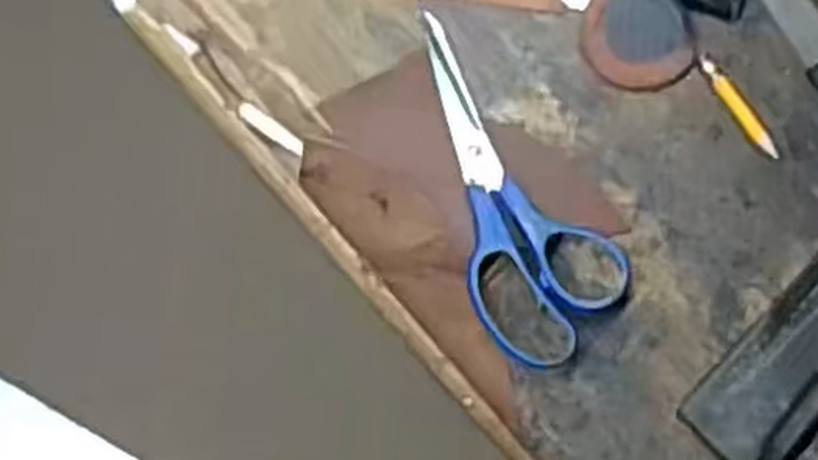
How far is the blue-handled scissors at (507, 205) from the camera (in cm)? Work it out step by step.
Edge pixels: (421, 22), (632, 285)
Physical span parallel to the image plane: about 16.1 cm
Span in pixels = sqrt((632 - 421)^2 + (285 - 22)^2) = 337 px
Focal length: about 1120 px
Distance = focal length * physical span / span in pixels = 1120 * 16.1 / 337 = 53.5 cm
